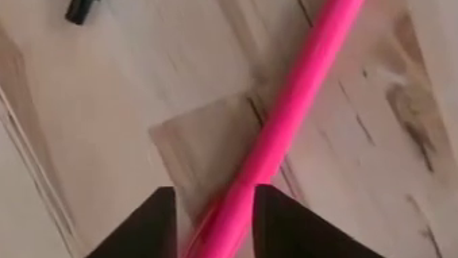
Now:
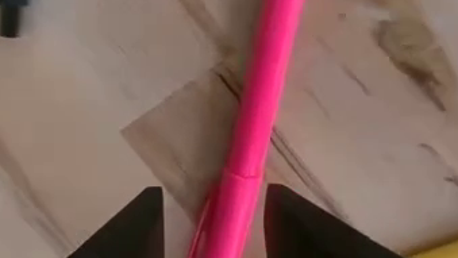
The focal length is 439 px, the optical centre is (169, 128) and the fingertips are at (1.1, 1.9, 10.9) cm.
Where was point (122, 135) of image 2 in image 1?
[148, 133]
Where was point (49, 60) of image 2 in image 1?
[102, 51]
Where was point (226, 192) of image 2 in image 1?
[229, 204]
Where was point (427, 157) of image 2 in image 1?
[409, 209]
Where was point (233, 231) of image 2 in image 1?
[228, 240]
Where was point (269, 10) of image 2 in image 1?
[307, 52]
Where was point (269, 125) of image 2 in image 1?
[283, 151]
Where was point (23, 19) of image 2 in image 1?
[91, 10]
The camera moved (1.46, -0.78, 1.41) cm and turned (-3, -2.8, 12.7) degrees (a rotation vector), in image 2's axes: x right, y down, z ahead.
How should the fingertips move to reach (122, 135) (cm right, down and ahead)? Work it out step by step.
Same point in image 1: (148, 133)
Lens distortion: small
With the camera's turn undone = (148, 133) rotated by (3, 2.8, -12.7) degrees = (168, 112)
Disparity in x = 168 - 122 = 46 px
Pixels from centre = 168 - 169 = -1 px
Depth = (focal length * move right - pixels from centre * move ahead) / disparity = (439 * 1.46 - (-1) * 1.41) / 46 = (640.94 - (-1.41)) / 46 = 642.35 / 46 = 14.0 cm
Right of the camera = (x - centre x) * depth / focal length = (122 - 169) * 14.0 / 439 = -1.5 cm
Down from the camera = (y - centre y) * depth / focal length = (135 - 128) * 14.0 / 439 = 0.2 cm
From the fingertips = (right, down, depth) - fingertips = (-1.5, 0.2, 14.0) - (1.1, 1.9, 10.9) = (-2.6, -1.7, 3.1) cm
Would the fingertips close on that exact spot? no
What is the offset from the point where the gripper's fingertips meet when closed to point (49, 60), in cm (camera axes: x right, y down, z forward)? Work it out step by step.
Same point in image 1: (102, 51)
Lens distortion: small
With the camera's turn undone = (102, 51) rotated by (3, 2.8, -12.7) degrees = (105, 42)
Disparity in x = 105 - 49 = 56 px
Pixels from centre = 105 - 169 = -64 px
Depth = (focal length * move right - pixels from centre * move ahead) / disparity = (439 * 1.46 - (-64) * 1.41) / 56 = (640.94 - (-90.24)) / 56 = 731.18 / 56 = 13.1 cm
Right of the camera = (x - centre x) * depth / focal length = (49 - 169) * 13.1 / 439 = -3.6 cm
Down from the camera = (y - centre y) * depth / focal length = (60 - 128) * 13.1 / 439 = -2.0 cm
From the fingertips = (right, down, depth) - fingertips = (-3.6, -2.0, 13.1) - (1.1, 1.9, 10.9) = (-4.7, -3.9, 2.2) cm
Would the fingertips close on that exact spot? no
